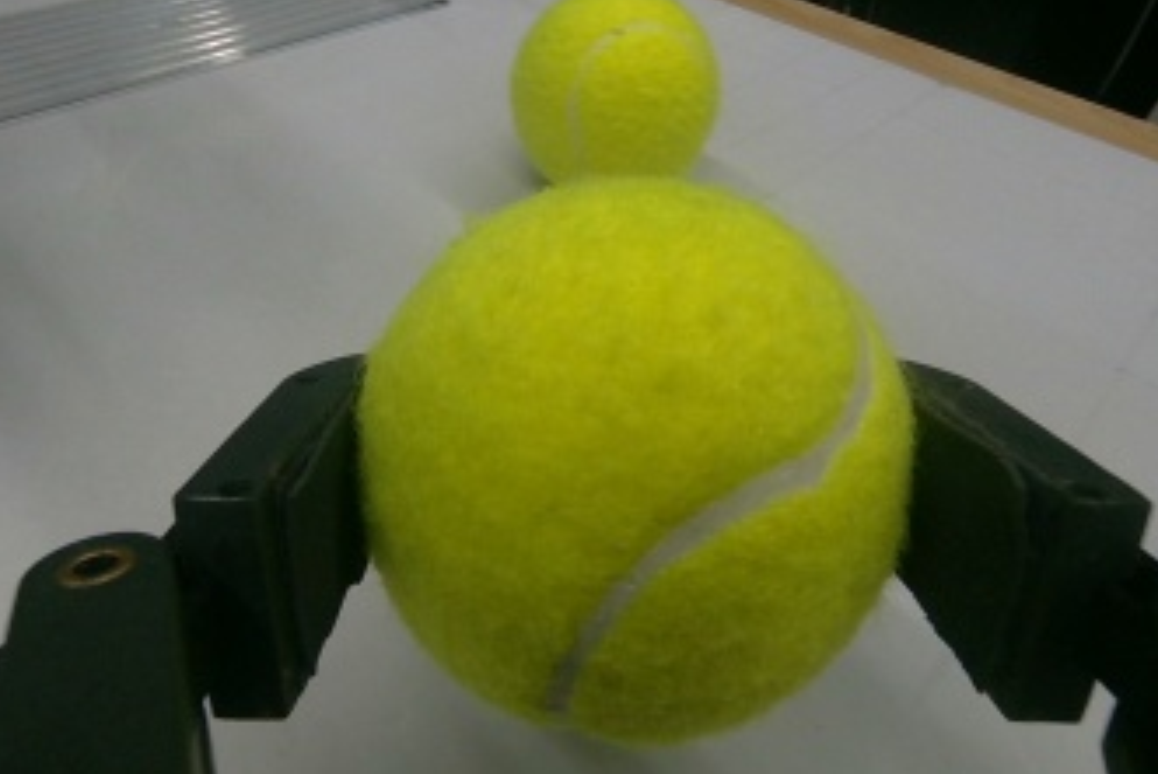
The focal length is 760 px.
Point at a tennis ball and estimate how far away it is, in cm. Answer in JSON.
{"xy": [613, 89], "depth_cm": 21.3}
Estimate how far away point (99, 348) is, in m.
0.19
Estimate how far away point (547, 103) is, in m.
0.22
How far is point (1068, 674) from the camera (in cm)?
6.9
